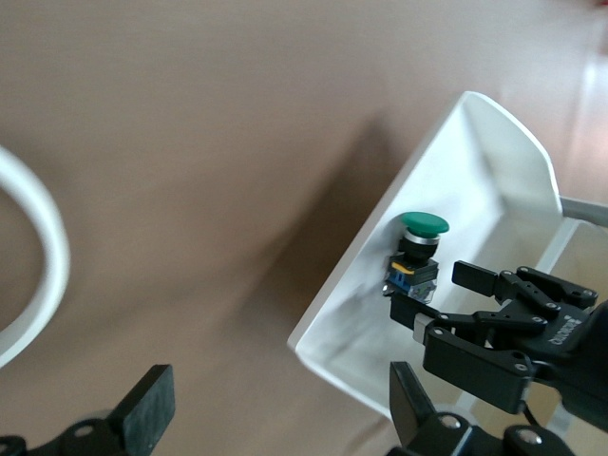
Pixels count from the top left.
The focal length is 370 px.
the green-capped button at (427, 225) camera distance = 284 millimetres.
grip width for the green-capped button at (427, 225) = 33 millimetres.
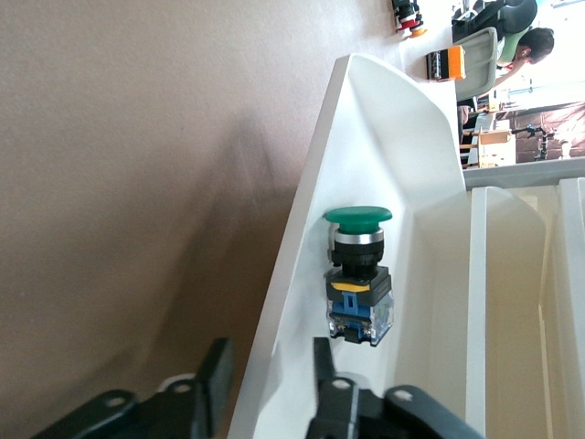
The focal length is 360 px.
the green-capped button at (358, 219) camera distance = 193 millimetres.
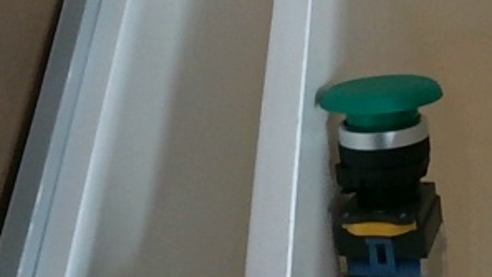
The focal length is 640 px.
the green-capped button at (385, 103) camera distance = 184 millimetres.
